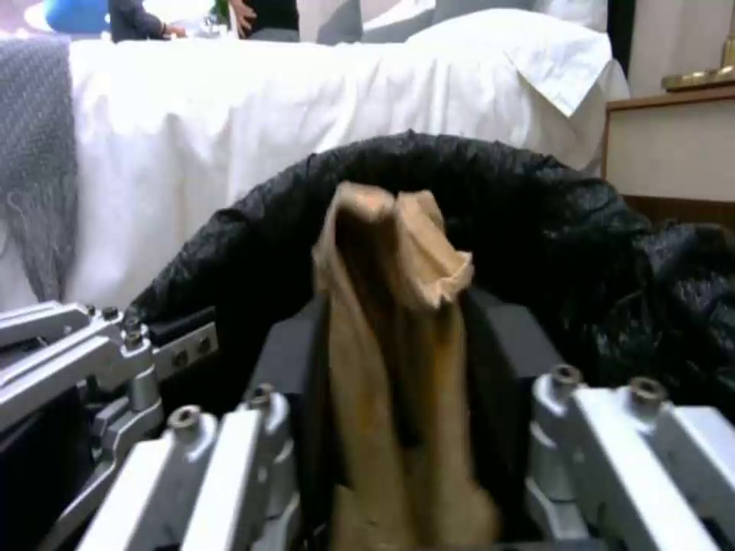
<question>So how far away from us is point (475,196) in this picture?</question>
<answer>approx. 181mm</answer>
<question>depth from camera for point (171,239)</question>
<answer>approx. 434mm</answer>
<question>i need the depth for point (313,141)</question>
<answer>approx. 524mm</answer>
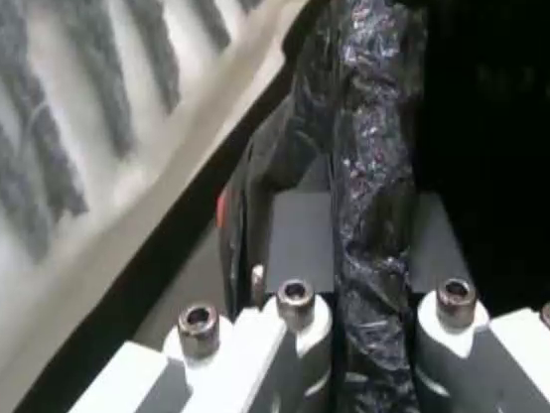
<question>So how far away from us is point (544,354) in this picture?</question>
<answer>approx. 74mm</answer>
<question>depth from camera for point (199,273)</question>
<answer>approx. 474mm</answer>
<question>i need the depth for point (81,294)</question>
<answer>approx. 314mm</answer>
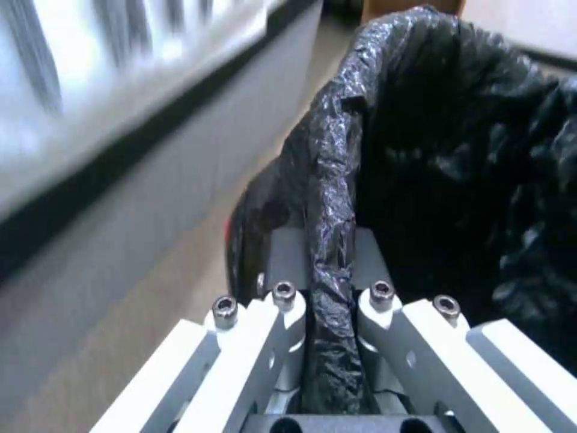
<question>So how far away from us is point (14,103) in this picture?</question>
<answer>approx. 181mm</answer>
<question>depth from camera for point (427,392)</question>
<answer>approx. 74mm</answer>
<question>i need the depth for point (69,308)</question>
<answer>approx. 353mm</answer>
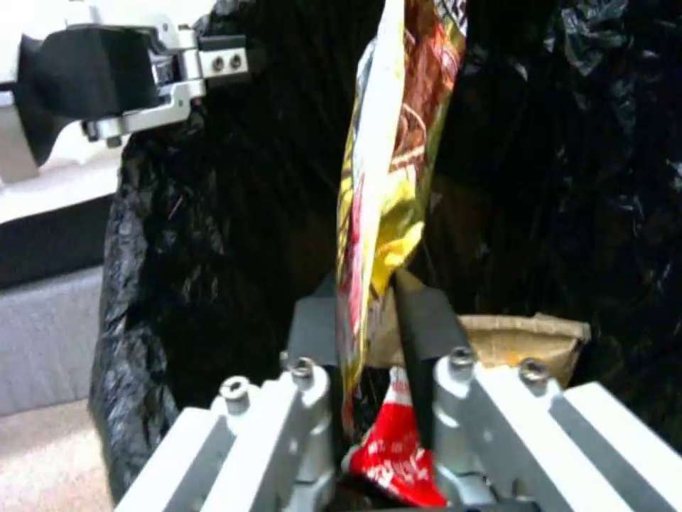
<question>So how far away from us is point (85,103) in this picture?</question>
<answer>approx. 146mm</answer>
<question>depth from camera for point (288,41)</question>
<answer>approx. 220mm</answer>
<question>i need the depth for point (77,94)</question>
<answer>approx. 145mm</answer>
